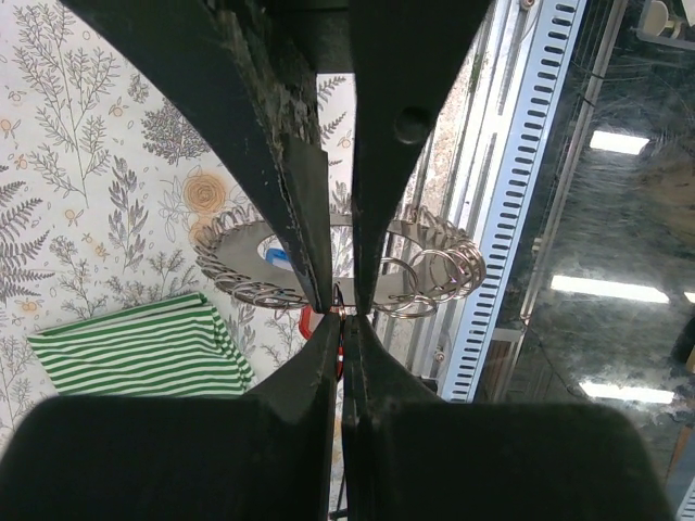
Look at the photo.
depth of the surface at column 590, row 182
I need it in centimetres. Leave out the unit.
41.9
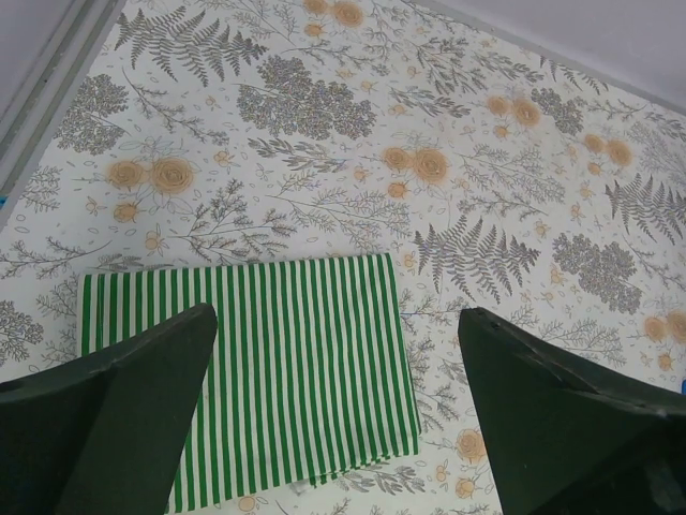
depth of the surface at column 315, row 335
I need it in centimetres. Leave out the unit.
38.5
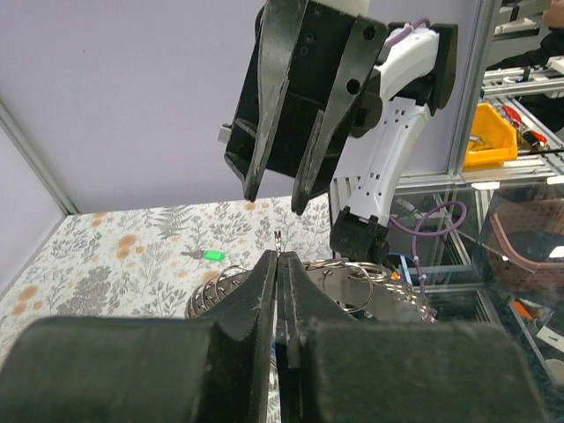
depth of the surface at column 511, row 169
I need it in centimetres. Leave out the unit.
80.4
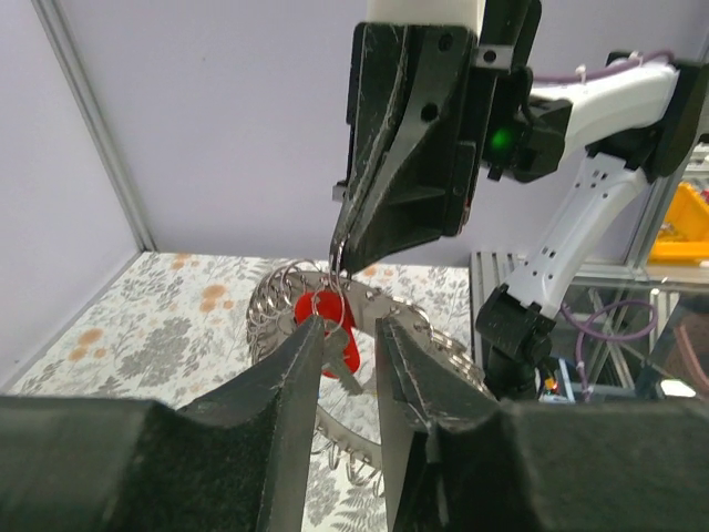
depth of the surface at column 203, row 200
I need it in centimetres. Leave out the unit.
90.7
